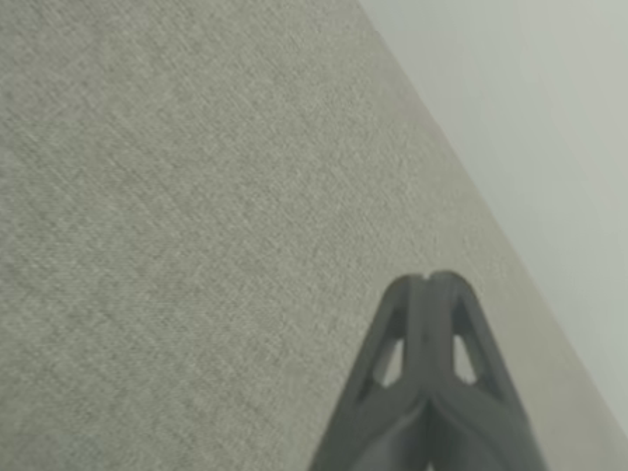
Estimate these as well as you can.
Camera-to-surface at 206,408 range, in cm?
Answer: 20.9
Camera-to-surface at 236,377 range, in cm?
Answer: 22.1
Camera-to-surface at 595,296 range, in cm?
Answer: 76.3
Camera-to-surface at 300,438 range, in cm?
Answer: 23.1
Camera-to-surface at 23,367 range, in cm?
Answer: 17.6
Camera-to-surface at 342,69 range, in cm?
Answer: 33.3
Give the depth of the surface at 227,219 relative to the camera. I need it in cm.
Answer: 23.9
